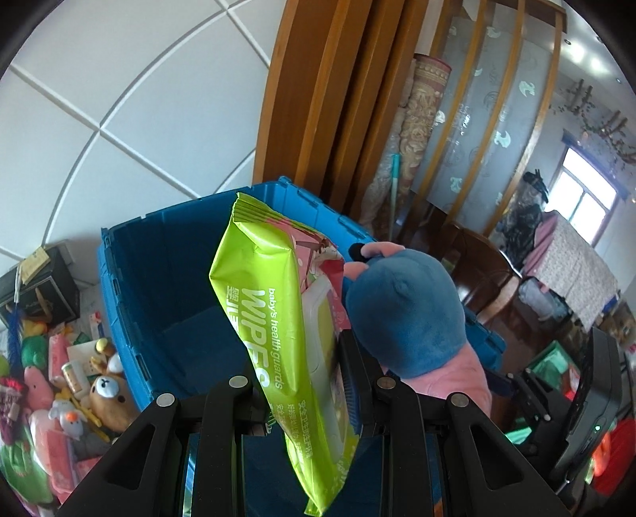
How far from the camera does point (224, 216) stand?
1.579 ft

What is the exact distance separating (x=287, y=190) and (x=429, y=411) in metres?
0.519

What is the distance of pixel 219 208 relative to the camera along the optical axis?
1.514ft

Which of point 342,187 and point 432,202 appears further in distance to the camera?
point 432,202

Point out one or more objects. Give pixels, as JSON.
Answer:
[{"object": "blue bin", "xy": [131, 286]}]

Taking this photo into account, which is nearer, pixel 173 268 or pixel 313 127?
pixel 173 268

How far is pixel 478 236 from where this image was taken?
2.767ft

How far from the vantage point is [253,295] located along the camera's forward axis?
0.082 meters

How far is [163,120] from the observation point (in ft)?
1.449

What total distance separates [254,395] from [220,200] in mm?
451

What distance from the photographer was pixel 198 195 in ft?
2.184

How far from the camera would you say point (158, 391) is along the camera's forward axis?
168 mm

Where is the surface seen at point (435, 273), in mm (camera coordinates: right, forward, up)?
(91, 167, -1)

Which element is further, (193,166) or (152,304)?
(193,166)

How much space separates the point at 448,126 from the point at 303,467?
4.564 feet

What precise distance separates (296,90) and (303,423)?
69.2cm

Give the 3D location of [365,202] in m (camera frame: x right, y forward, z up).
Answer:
(0.220, 1.006, 0.301)

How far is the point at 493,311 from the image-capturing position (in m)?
0.851
